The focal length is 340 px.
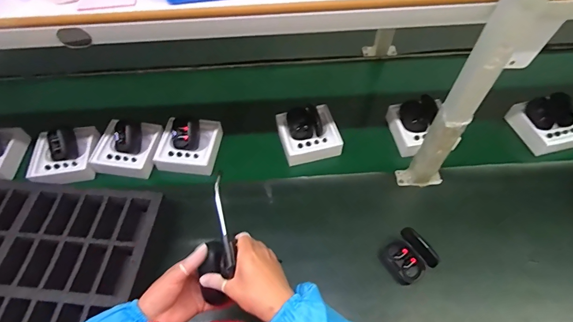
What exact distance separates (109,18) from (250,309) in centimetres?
42.0

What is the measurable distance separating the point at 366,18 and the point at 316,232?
0.464 metres

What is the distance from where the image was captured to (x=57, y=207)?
0.706 meters

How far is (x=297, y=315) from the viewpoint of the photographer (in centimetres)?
39.9

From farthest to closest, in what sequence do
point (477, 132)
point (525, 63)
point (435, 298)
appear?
point (477, 132) → point (435, 298) → point (525, 63)

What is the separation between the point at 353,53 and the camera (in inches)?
42.53

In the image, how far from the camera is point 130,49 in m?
1.019

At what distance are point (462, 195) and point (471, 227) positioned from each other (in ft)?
0.248

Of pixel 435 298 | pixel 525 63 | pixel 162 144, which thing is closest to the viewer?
pixel 525 63

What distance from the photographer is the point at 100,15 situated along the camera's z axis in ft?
1.484

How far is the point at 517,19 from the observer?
455 mm

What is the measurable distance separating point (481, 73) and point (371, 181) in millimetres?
351

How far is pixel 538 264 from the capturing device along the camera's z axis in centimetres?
73.1

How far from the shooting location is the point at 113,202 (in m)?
0.720

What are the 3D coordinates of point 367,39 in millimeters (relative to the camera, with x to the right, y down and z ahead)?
(248, -371, 1051)

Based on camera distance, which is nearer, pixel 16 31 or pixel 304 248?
pixel 16 31

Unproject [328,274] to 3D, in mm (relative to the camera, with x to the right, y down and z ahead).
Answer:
(88, 238, 721)

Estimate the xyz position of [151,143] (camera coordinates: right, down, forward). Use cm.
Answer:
(-33.5, -4.3, 85.3)

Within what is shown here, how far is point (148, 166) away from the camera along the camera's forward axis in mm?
835

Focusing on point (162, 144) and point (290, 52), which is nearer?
point (162, 144)

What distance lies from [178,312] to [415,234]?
17.70 inches

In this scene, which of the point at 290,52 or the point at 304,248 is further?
the point at 290,52

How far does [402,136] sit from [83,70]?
97.9cm
